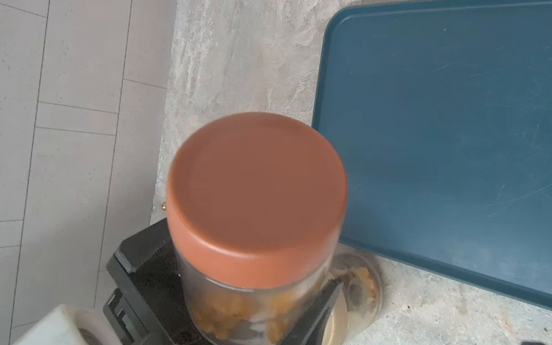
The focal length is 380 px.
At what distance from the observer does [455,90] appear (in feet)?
1.215

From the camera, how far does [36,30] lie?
2.076 feet

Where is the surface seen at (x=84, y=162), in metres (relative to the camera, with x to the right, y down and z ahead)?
(-0.322, -0.019, 0.714)

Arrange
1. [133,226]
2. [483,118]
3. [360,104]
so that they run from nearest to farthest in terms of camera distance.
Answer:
[483,118] < [360,104] < [133,226]

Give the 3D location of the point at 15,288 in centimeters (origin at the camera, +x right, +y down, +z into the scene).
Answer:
(-39.8, 16.4, 68.0)

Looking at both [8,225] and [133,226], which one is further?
[133,226]

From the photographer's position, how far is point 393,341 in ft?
1.401

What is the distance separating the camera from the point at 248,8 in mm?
585

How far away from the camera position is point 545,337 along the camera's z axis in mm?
323

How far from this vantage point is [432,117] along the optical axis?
0.387 metres

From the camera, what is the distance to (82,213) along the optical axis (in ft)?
2.395

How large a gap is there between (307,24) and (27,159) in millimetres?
478

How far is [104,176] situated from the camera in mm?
742

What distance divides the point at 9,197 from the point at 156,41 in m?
0.338

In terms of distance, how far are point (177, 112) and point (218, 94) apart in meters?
0.108

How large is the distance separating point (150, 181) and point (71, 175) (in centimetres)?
14.0

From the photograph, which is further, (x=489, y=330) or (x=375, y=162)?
(x=375, y=162)
